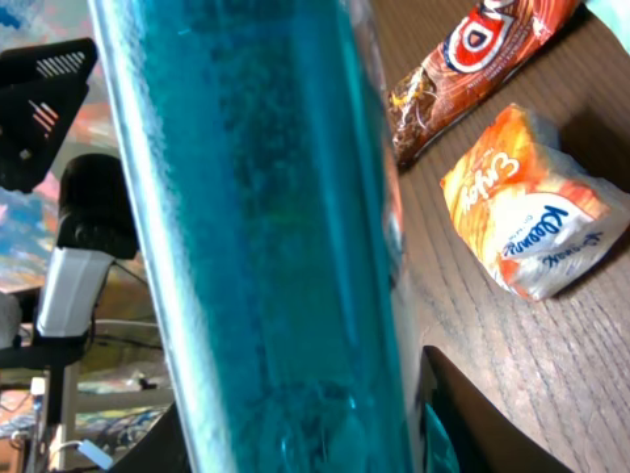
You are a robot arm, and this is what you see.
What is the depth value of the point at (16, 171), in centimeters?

28.7 centimeters

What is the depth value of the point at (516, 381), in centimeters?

18.9 centimeters

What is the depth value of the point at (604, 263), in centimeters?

16.6 centimeters

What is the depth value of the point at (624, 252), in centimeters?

16.1 centimeters

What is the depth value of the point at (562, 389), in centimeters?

17.3 centimeters

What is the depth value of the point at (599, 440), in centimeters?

16.1 centimeters

